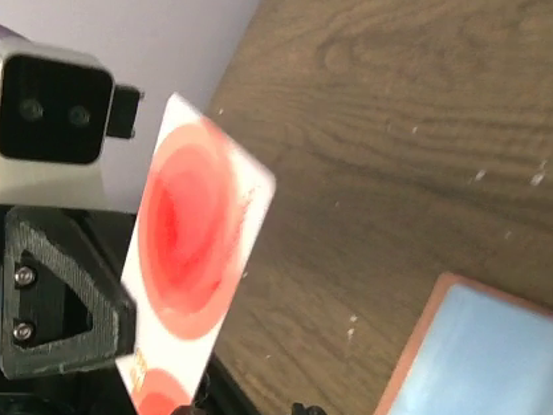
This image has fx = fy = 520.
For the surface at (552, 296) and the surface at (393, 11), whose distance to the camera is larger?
surface at (393, 11)

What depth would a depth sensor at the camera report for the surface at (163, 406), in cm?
13.0

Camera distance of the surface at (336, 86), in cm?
44.6

